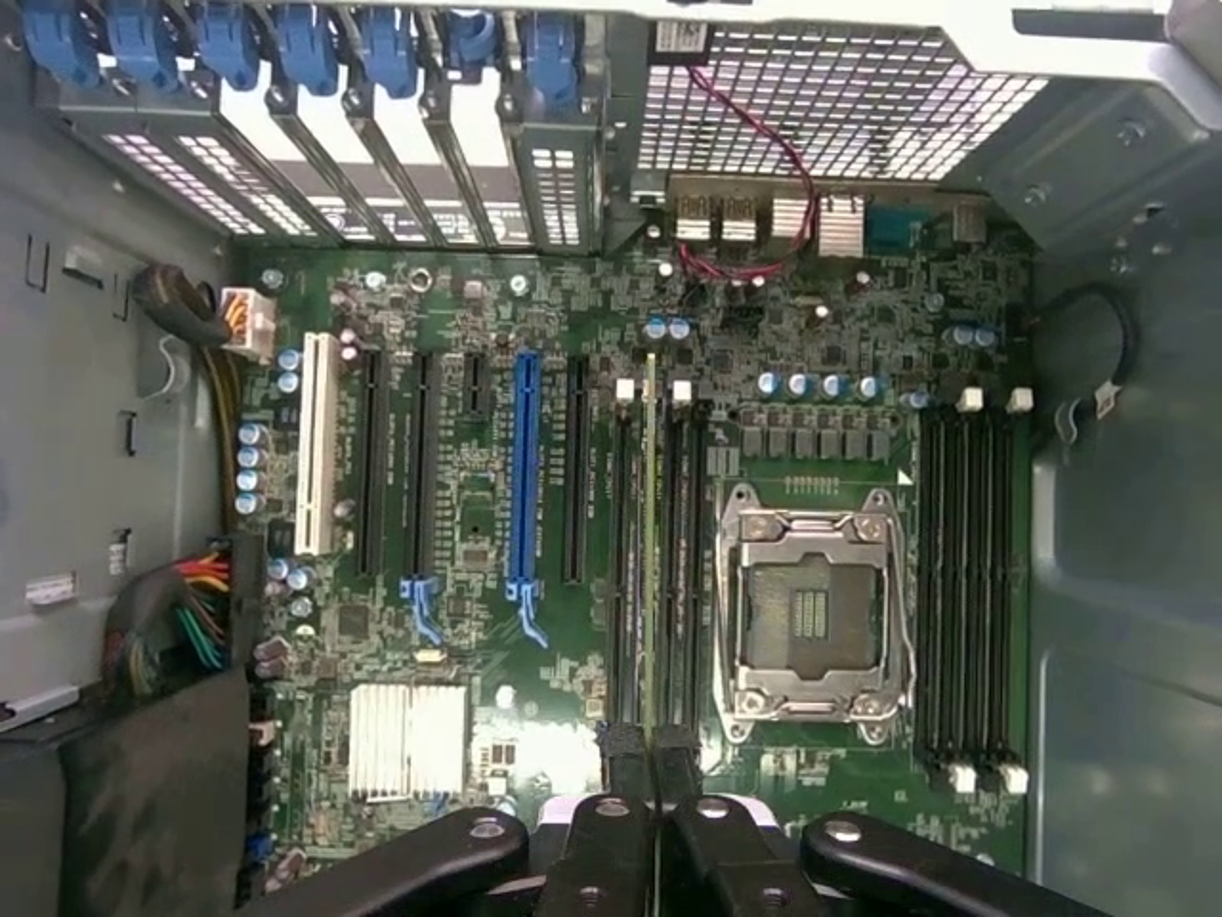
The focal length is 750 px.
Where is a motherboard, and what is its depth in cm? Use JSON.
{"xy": [566, 497], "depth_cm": 30.2}
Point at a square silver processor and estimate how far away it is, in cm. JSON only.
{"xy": [812, 644], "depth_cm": 30.0}
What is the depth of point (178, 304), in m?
0.24
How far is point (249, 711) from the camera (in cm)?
27.5
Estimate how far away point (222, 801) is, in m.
0.26
